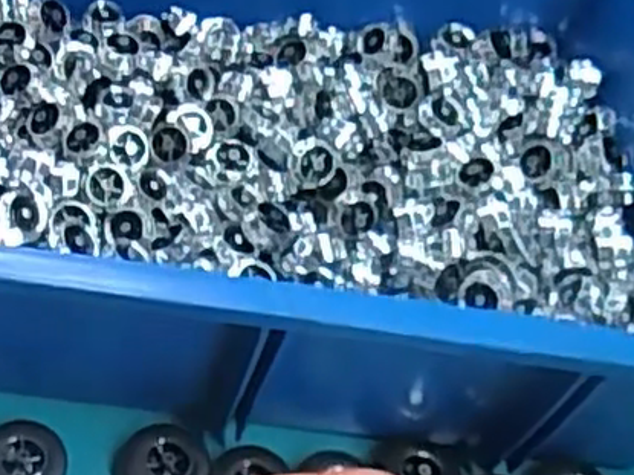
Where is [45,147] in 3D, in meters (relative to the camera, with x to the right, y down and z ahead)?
(-0.141, -0.047, 0.505)

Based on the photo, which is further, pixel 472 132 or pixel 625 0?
pixel 625 0

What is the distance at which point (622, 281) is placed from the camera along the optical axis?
0.519 meters

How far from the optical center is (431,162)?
1.825 ft

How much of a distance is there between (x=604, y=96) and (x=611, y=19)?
0.308ft

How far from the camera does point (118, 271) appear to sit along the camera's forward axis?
0.370 metres

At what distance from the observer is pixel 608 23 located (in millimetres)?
677

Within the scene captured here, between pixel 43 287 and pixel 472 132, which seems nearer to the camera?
pixel 43 287

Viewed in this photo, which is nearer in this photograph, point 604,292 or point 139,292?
point 139,292

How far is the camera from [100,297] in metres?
0.362

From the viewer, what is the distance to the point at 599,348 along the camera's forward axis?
0.412 meters

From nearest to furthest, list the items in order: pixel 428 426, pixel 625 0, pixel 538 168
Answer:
pixel 428 426 < pixel 538 168 < pixel 625 0

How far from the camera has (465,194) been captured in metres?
0.550

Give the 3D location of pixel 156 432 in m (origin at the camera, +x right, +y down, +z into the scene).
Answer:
(-0.070, 0.087, 0.436)

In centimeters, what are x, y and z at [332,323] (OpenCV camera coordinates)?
(0.5, 3.2, 38.4)

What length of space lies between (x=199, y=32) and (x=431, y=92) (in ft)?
0.452

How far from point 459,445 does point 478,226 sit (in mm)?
116

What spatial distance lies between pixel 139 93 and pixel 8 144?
0.086 meters

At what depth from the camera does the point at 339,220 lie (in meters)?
0.530

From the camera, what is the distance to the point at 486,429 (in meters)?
0.484

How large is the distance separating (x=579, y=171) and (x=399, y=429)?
181mm

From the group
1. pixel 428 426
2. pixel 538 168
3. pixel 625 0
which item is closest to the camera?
pixel 428 426

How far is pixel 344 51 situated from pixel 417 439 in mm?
247
